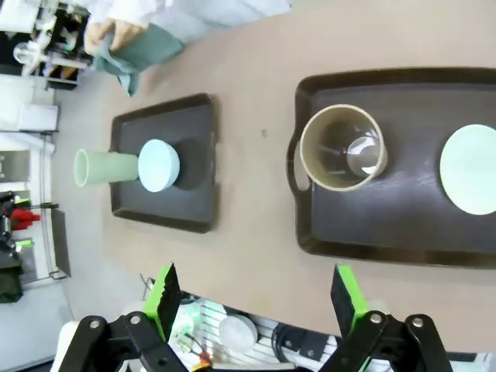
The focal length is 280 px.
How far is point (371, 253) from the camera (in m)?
0.40
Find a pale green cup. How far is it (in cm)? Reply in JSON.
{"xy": [95, 167], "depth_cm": 57.5}
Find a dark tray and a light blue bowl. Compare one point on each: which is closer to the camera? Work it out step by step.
Dark tray: at (400, 218), depth ~ 38.2 cm
Light blue bowl: at (157, 159), depth ~ 57.6 cm
Compare the depths: 38.2 < 57.6
Closer to the camera: dark tray
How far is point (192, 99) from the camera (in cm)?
56.4
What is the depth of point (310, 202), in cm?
45.8
